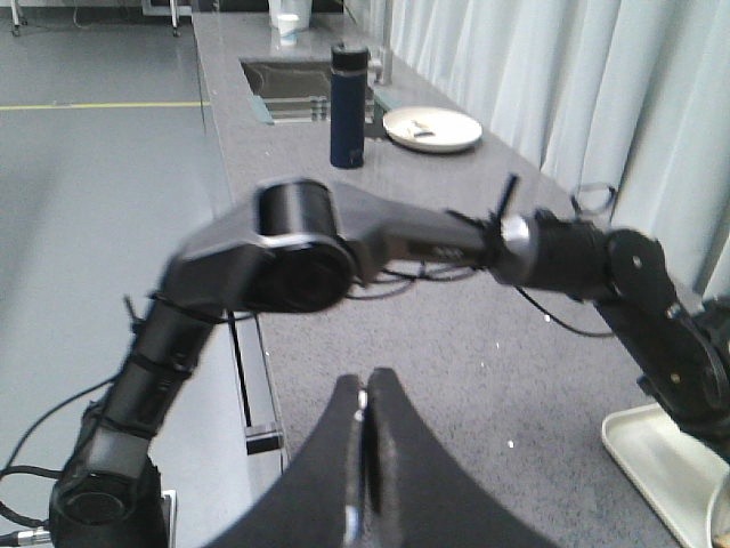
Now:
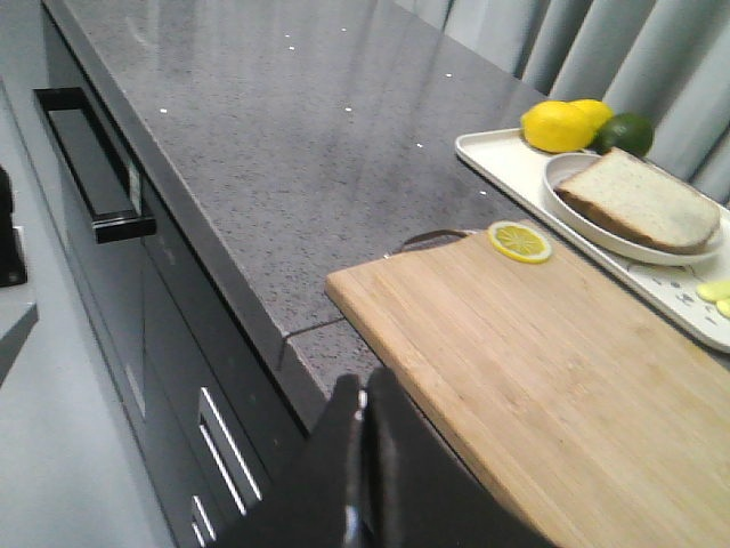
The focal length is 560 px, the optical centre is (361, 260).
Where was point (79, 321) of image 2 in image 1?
[245, 460]
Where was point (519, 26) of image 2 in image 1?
[700, 237]
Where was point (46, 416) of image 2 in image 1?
out of view
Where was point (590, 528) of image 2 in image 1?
out of view
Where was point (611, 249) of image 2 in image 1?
out of view
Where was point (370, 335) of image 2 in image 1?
out of view
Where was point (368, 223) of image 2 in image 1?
out of view
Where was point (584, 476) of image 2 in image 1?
out of view
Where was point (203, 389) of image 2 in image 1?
out of view
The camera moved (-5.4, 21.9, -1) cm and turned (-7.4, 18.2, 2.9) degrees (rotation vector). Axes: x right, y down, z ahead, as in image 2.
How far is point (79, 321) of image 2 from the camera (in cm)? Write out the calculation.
Match in image 1: (245, 460)
Lens distortion: small
With the camera's turn undone = (245, 460) rotated by (7.4, -18.2, -2.9) degrees = (58, 411)
Disparity in y = 411 − 321 = 90 px
Pixels from centre = 411 − 260 = 151 px
Depth = (focal length × move down − pixels from centre × move ahead) ÷ disparity = (560 × 21.9 − 151 × (-1)) ÷ 90 = (12264 − (-151)) ÷ 90 = 12415 ÷ 90 = 137.9 cm
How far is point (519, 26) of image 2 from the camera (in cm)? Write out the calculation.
Match in image 1: (700, 237)
Lens distortion: small
With the camera's turn undone = (700, 237) rotated by (7.4, -18.2, -2.9) degrees = (490, 159)
Disparity in y = 159 − 26 = 133 px
Pixels from centre = 159 − 260 = -101 px
Depth = (focal length × move down − pixels from centre × move ahead) ÷ disparity = (560 × 21.9 − (-101) × (-1)) ÷ 133 = (12264 − 101) ÷ 133 = 12163 ÷ 133 = 91.5 cm
